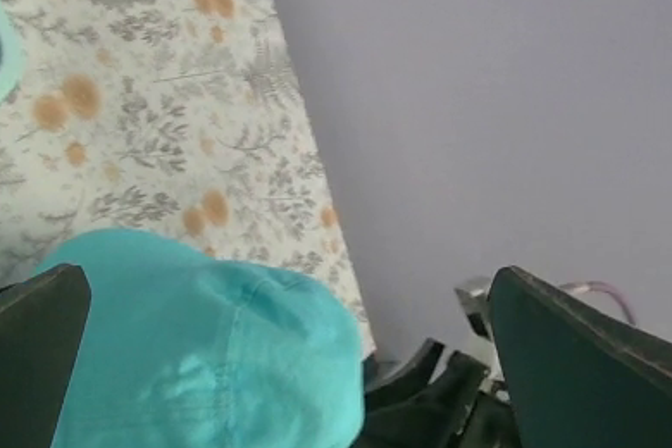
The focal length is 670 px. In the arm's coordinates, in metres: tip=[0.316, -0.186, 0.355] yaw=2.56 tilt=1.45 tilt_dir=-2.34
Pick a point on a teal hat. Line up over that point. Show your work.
Teal hat: at (212, 412)
Spot straight below the gripper: left of the image
Gap right in the image ≈ 0.133 m
Gap up in the image ≈ -0.001 m
Image right, in the arm's axes = (cos(yaw), sin(yaw)) = (cos(2.56), sin(2.56)) = (-0.836, 0.549)
Image up, in the arm's axes = (-sin(yaw), cos(yaw)) = (-0.549, -0.836)
Move = gap right × image right + gap up × image up = 0.133 × (-0.836, 0.549) + (-0.001) × (-0.549, -0.836) = (-0.111, 0.074) m
Goal = tip + move = (0.316, -0.186) + (-0.111, 0.074) = (0.205, -0.112) m
Length of the move = √((-0.111)² + 0.074²) = 0.133 m
Lined up before moving (within 0.02 m)? 0.133 ≥ 0.02, so no
